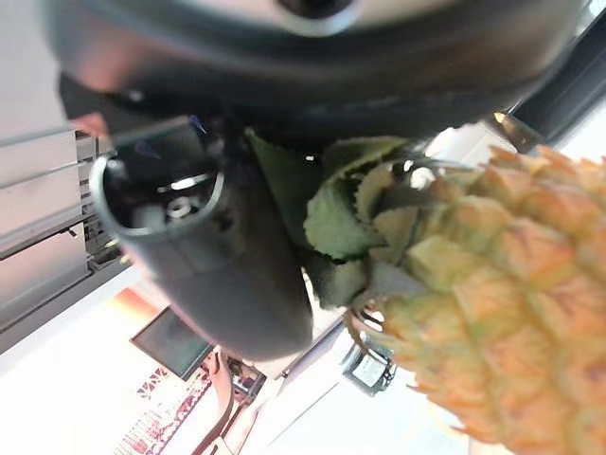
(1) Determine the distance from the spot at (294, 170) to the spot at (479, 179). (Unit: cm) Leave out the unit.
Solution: 4.8
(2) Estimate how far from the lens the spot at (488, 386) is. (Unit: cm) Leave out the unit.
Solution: 6.3
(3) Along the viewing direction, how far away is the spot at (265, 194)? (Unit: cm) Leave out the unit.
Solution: 6.3
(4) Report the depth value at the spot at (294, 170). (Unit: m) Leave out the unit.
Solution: 0.075
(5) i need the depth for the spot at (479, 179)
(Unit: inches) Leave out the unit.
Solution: 2.9
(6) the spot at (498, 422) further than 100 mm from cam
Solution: no
